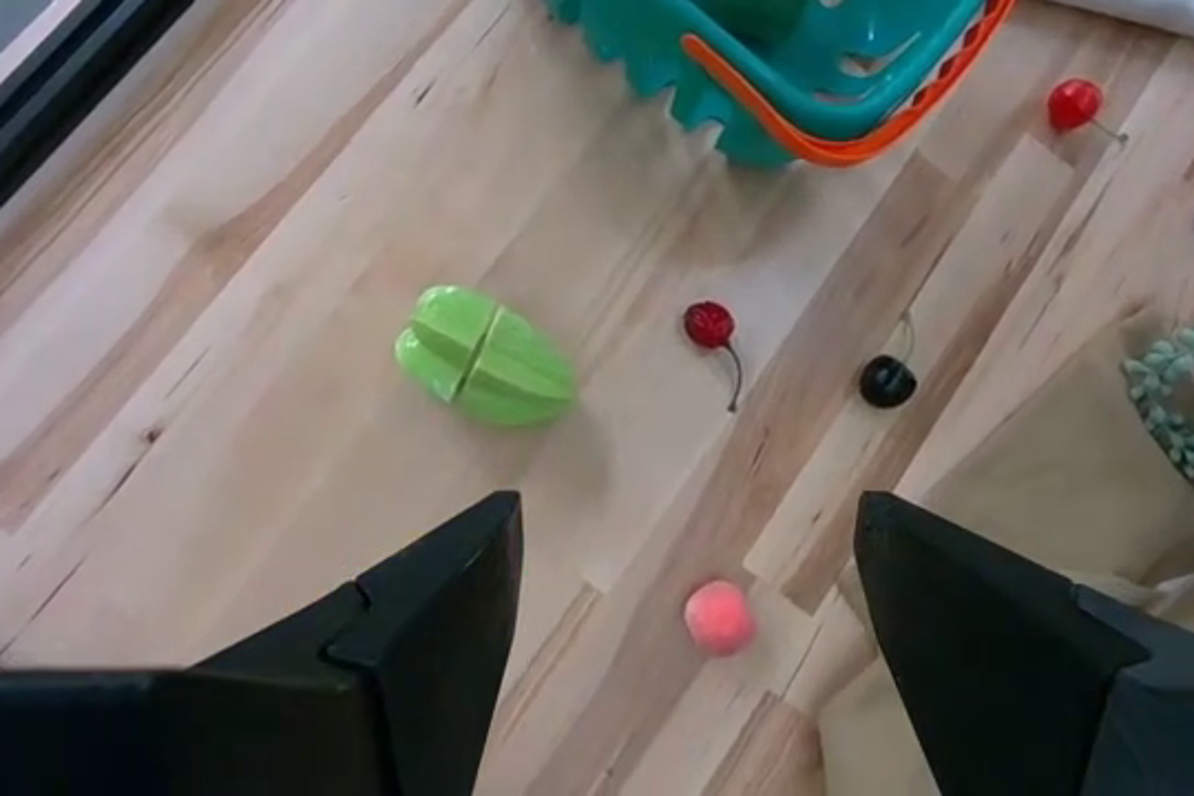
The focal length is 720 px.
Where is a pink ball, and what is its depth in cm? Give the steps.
Position in the image: (719, 620)
Edges: (705, 587), (734, 654)
Size in pixels = √((734 − 705)² + (654 − 587)²) = 73 px
Physical size ≈ 3.2 cm
Depth = focal length × physical size ÷ size in pixels = 720 × 3.2 ÷ 73 = 31.6 cm
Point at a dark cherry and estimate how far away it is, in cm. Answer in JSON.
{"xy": [887, 376], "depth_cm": 34.6}
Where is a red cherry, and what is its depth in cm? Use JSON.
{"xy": [710, 323], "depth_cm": 34.0}
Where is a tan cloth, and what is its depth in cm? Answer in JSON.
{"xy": [1069, 487], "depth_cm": 36.7}
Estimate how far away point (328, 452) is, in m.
0.323
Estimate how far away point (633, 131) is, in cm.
35.6
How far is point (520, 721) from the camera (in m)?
0.323
